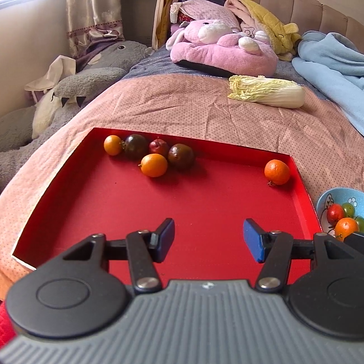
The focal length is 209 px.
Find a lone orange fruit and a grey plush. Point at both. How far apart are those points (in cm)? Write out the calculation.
Lone orange fruit: at (276, 171), depth ≈ 29.5 cm
Grey plush: at (74, 87), depth ≈ 66.3 cm
Difference across the image ≈ 73.1 cm
Depth difference = 66.3 - 29.5 = 36.8 cm
Distance = √(difference across the image² + depth difference²) = √(73.1² + 36.8²) = 81.8 cm
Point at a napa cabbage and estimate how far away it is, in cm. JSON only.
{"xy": [267, 91], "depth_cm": 49.0}
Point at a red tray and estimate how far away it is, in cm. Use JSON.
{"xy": [116, 212], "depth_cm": 23.1}
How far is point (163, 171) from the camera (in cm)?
27.8
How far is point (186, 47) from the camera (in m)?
0.588
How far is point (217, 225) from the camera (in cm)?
24.6
